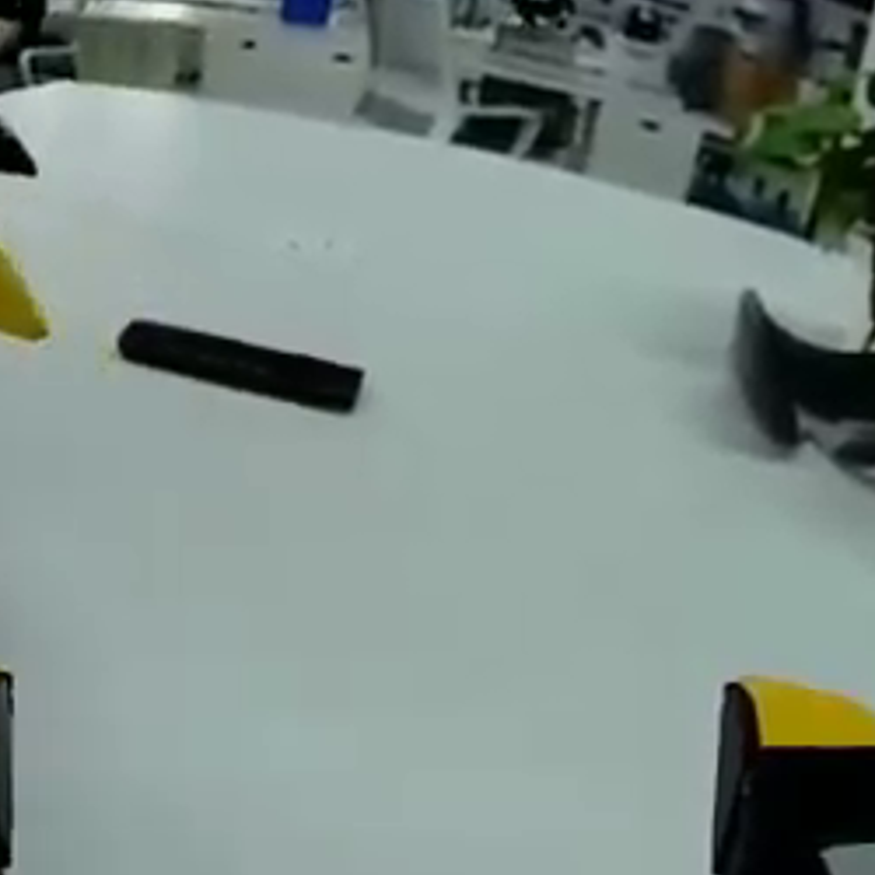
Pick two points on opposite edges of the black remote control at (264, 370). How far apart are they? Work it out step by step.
Physical size ≈ 15.2 cm
Edges: (120, 337), (359, 393)
Apparent size = √((359 - 120)² + (393 - 337)²) = 245 px
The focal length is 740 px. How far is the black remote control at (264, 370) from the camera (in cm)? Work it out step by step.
Distance from the camera = focal length · physical size / apparent size = 740 · 15.2 / 245 = 45.9 cm
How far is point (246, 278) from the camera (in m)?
0.572
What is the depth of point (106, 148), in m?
0.860
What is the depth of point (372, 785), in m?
0.217
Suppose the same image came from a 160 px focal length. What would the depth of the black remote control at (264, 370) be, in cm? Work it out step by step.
Distance from the camera = focal length · physical size / apparent size = 160 · 15.2 / 245 = 9.9 cm
